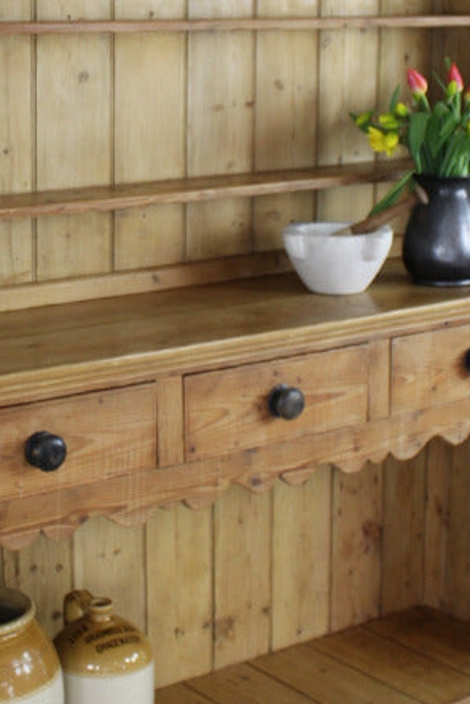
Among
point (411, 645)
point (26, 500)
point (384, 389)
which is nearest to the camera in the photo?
point (26, 500)

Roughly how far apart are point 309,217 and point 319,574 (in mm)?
822

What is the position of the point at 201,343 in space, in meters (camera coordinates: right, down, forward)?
(-0.06, -0.02, 2.63)

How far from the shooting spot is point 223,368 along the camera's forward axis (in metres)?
2.68

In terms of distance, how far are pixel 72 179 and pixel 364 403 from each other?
0.72 m

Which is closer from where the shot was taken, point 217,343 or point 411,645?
point 217,343

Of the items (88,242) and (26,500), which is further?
(88,242)

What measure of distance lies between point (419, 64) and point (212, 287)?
32.1 inches

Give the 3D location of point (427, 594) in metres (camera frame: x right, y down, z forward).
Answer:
(0.46, 0.57, 3.68)

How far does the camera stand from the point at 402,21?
127 inches

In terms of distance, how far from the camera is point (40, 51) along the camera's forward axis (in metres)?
2.85

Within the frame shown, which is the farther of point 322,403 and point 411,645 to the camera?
point 411,645

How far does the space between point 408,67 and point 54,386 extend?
1.43 m

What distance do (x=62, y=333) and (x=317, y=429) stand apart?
53 centimetres

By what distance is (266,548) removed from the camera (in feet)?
11.1

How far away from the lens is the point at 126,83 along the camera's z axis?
9.79 ft

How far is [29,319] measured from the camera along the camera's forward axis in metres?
2.78

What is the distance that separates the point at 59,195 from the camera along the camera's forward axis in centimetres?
286

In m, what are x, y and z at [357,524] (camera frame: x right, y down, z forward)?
(0.28, 0.40, 3.55)

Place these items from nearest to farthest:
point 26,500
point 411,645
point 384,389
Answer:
point 26,500
point 384,389
point 411,645

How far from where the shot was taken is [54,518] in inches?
98.9

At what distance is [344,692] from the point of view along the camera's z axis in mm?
3246

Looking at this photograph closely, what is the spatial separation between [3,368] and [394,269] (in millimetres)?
1173
